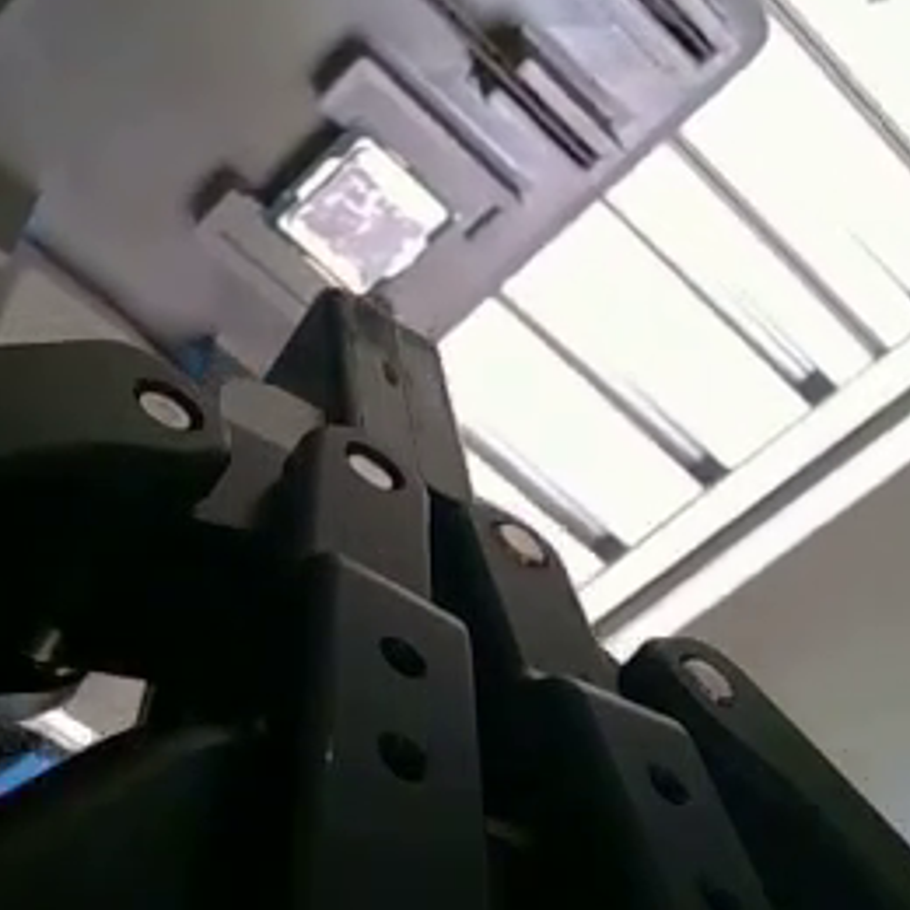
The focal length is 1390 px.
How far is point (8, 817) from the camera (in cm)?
7.5
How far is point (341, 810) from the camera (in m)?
0.074
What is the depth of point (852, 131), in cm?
35.7
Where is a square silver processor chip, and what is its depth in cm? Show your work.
Pixel: (358, 211)
Endpoints: (309, 168), (412, 263)
Size in pixels = √((412 − 309)² + (263 − 168)²) = 140 px
True size ≈ 3.6 cm
Depth = focal length × true size ÷ size in pixels = 1390 × 3.6 ÷ 140 = 35.7 cm
